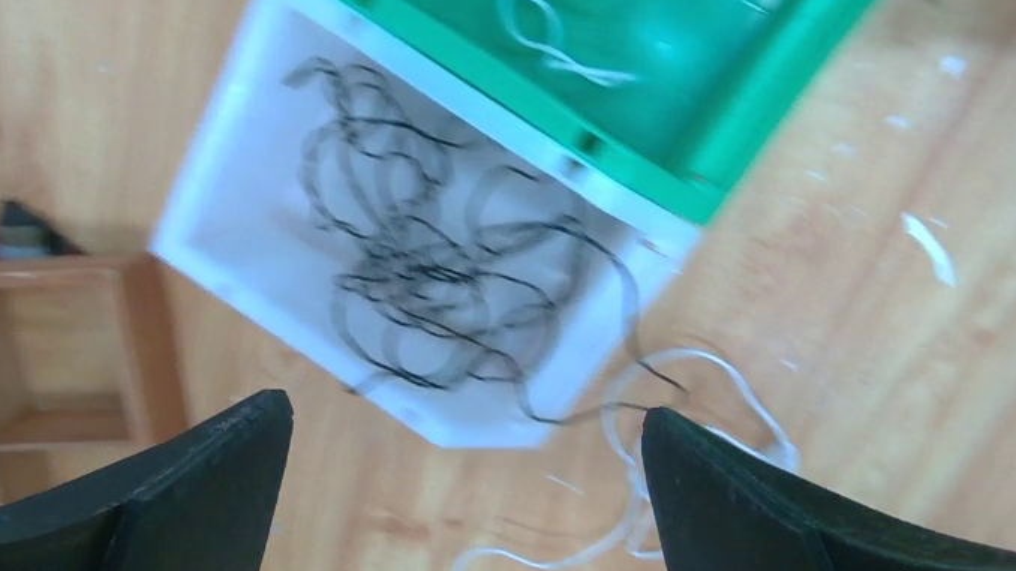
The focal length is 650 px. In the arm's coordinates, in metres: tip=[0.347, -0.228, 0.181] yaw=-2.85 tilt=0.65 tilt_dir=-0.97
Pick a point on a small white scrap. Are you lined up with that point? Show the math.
Small white scrap: at (943, 264)
Going straight down, the gripper lands at: (547, 282)
Error right in the image: about 0.166 m
Error up in the image: about 0.016 m
Image right, in the arm's axes = (cos(yaw), sin(yaw)) = (cos(-2.85), sin(-2.85)) = (-0.958, -0.287)
Image up, in the arm's axes = (-sin(yaw), cos(yaw)) = (0.287, -0.958)
Move = error right * image right + error up * image up = 0.166 * (-0.958, -0.287) + 0.016 * (0.287, -0.958) = (-0.154, -0.063) m
Goal = tip + move = (0.347, -0.228) + (-0.154, -0.063) = (0.193, -0.291) m
Length of the move = sqrt((-0.154)^2 + (-0.063)^2) = 0.166 m
Lined up (within 0.02 m)? 0.166 >= 0.02, so no
